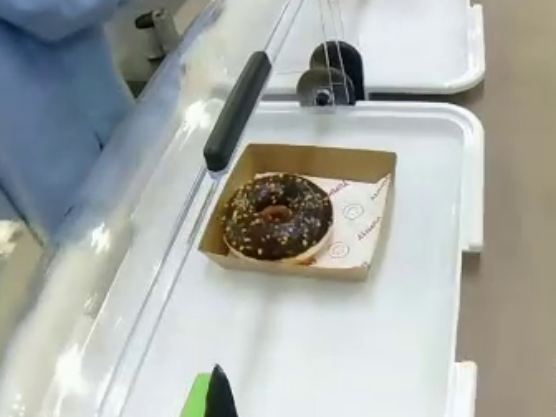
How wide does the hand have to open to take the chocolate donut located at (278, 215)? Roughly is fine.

88 millimetres

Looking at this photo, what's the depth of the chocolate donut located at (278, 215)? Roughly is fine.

489 millimetres

